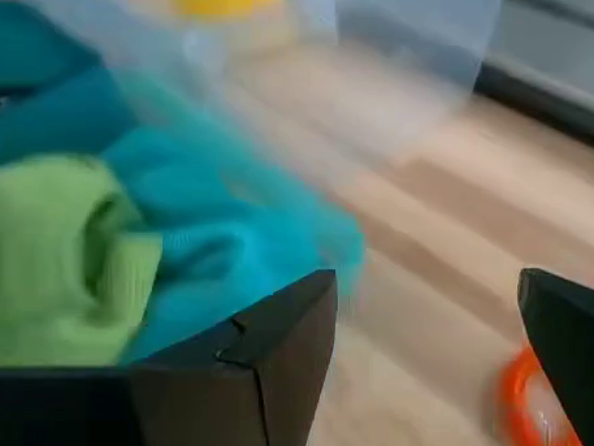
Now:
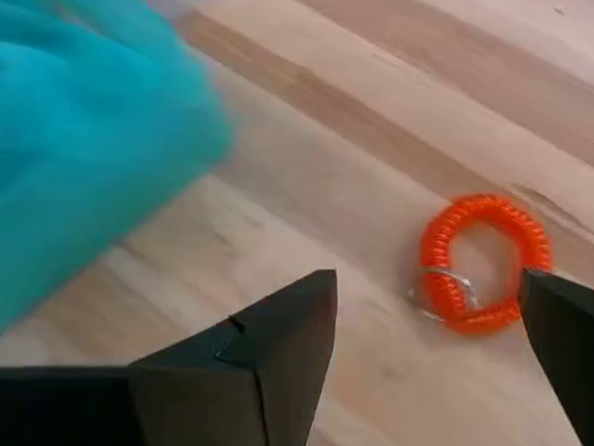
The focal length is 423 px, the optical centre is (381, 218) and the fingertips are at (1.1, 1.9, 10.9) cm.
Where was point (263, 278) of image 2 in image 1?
[370, 406]
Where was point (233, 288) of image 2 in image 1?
[348, 416]
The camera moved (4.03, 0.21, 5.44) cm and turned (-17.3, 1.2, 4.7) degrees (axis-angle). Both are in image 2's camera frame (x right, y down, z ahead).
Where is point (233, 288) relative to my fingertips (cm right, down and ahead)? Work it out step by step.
Same point in image 1: (348, 416)
Lens distortion: small
With the camera's turn undone = (348, 416) rotated by (17.3, -1.2, -4.7) degrees = (352, 278)
Shift in x = 352 - 233 = 119 px
Pixels from centre = 352 - 381 = -29 px
Depth = (focal length * move right - pixels from centre * move ahead) / shift = (423 * 4.03 - (-29) * 5.44) / 119 = (1704.69 - (-157.76)) / 119 = 1862.45 / 119 = 15.7 cm
Right of the camera = (x - centre x) * depth / focal length = (233 - 381) * 15.7 / 423 = -5.5 cm
Down from the camera = (y - centre y) * depth / focal length = (288 - 218) * 15.7 / 423 = 2.6 cm
From the fingertips = (right, down, depth) - fingertips = (-5.5, 2.6, 15.7) - (1.1, 1.9, 10.9) = (-6.6, 0.7, 4.8) cm
Between the fingers? no
